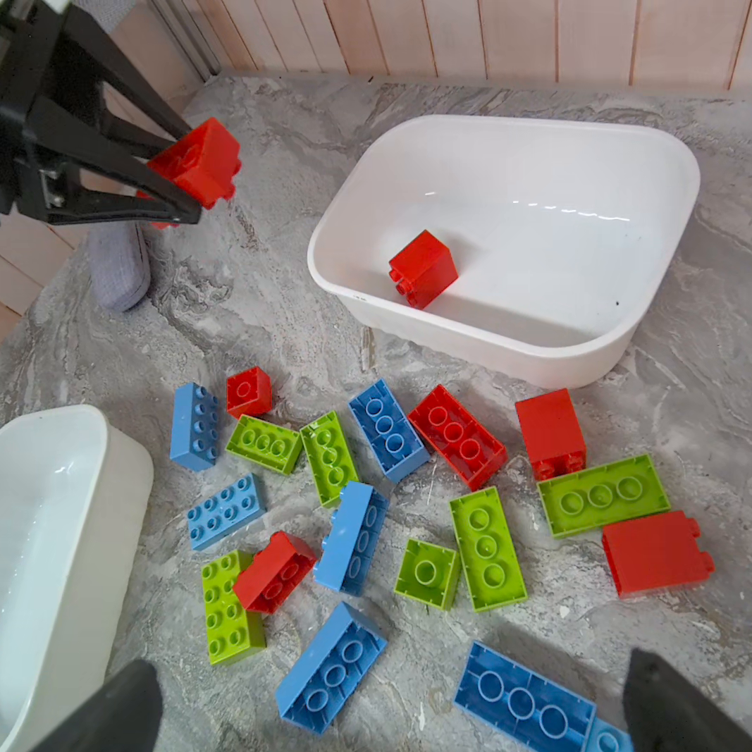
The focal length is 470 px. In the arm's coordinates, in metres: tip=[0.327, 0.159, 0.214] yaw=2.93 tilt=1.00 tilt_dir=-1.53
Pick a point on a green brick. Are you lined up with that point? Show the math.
Green brick: at (607, 495)
Where the gripper would land, going straight down: (508, 682)
Error right in the picture ≈ 0.068 m
Error up in the picture ≈ 0.089 m
Picture right, in the arm's axes = (cos(yaw), sin(yaw)) = (cos(2.93), sin(2.93)) = (-0.978, 0.210)
Picture up, in the arm's axes = (-sin(yaw), cos(yaw)) = (-0.210, -0.978)
Move = error right × picture right + error up × picture up = 0.068 × (-0.978, 0.210) + 0.089 × (-0.210, -0.978) = (-0.085, -0.073) m
Target = tip + move = (0.327, 0.159) + (-0.085, -0.073) = (0.242, 0.086) m
Length of the move = √((-0.085)² + (-0.073)²) = 0.112 m
Lined up (within 0.02 m)? 0.112 ≥ 0.02, so no
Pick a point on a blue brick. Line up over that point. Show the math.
Blue brick: at (321, 682)
Where the gripper would land, going straight down: (508, 682)
Error right in the picture ≈ -0.107 m
Error up in the picture ≈ 0.001 m
Picture right, in the arm's axes = (cos(yaw), sin(yaw)) = (cos(2.93), sin(2.93)) = (-0.978, 0.210)
Picture up, in the arm's axes = (-sin(yaw), cos(yaw)) = (-0.210, -0.978)
Move = error right × picture right + error up × picture up = -0.107 × (-0.978, 0.210) + 0.001 × (-0.210, -0.978) = (0.104, -0.023) m
Target = tip + move = (0.327, 0.159) + (0.104, -0.023) = (0.431, 0.136) m
Length of the move = √(0.104² + (-0.023)²) = 0.107 m
Lined up before moving (within 0.02 m)? 0.107 ≥ 0.02, so no
